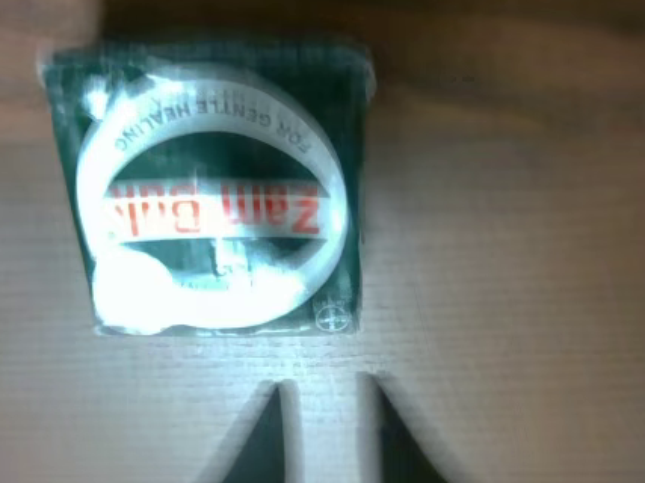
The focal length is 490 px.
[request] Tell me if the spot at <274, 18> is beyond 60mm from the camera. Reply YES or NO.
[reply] YES
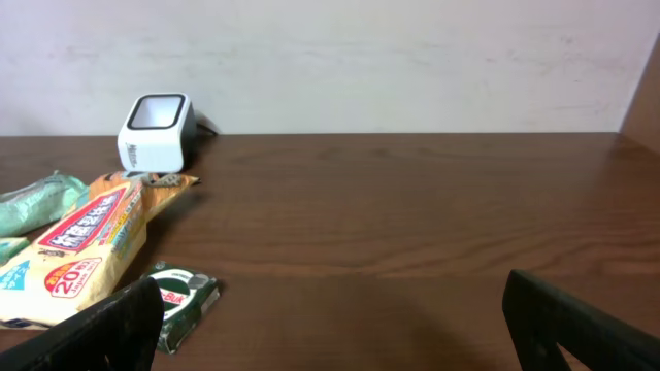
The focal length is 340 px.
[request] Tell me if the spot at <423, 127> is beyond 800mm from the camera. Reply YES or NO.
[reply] NO
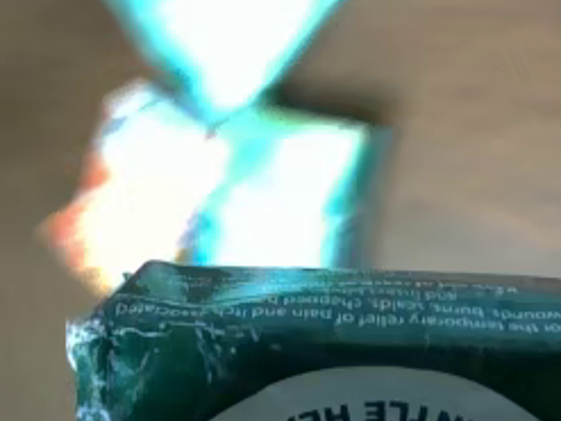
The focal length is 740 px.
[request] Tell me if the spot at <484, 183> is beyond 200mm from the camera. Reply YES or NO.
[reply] YES
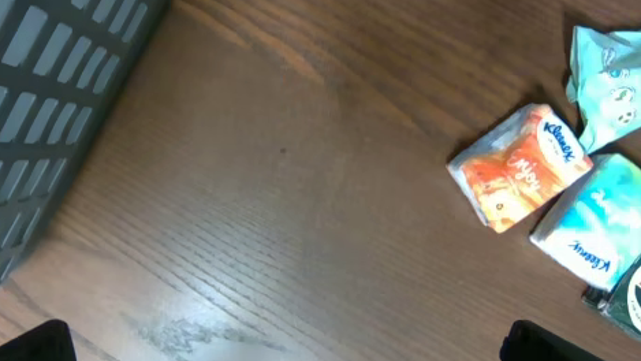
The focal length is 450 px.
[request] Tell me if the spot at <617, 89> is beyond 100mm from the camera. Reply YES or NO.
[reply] YES
